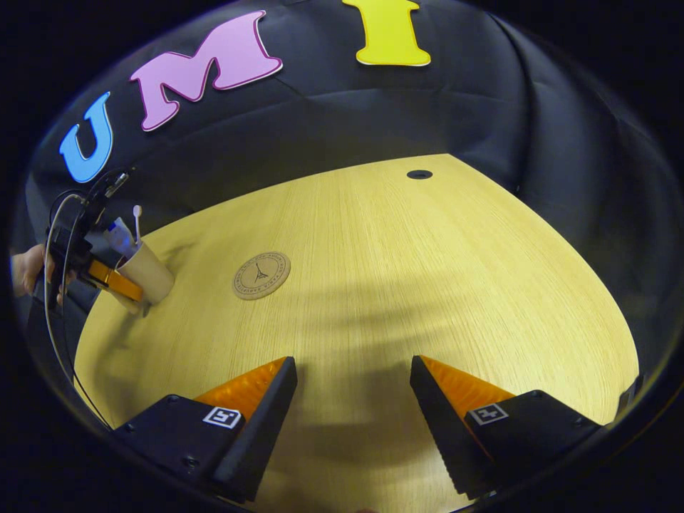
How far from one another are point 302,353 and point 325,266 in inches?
5.23

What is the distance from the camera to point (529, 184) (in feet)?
1.341

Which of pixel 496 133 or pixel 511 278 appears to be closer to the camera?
pixel 511 278

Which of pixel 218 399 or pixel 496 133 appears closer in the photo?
pixel 218 399

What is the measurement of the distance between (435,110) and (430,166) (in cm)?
17.4

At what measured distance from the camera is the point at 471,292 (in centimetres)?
21.3

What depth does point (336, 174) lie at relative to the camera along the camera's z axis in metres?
0.538

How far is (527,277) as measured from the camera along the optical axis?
0.201 meters

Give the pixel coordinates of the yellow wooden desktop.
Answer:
(392, 285)

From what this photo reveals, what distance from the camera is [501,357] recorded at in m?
0.148

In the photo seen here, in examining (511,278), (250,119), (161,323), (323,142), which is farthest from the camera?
(323,142)

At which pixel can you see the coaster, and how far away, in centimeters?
(261, 275), 31.3 centimeters

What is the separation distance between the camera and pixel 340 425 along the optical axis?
142mm

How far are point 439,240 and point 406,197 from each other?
14.4 centimetres

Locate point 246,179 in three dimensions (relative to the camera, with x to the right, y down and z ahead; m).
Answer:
(-0.257, -0.233, 0.544)

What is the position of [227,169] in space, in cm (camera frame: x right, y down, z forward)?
(-29.7, -25.8, 50.1)

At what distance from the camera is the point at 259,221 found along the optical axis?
44.3 cm

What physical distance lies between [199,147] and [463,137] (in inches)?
26.46

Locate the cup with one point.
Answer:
(150, 274)

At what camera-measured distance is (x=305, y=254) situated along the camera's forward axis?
32.9 cm
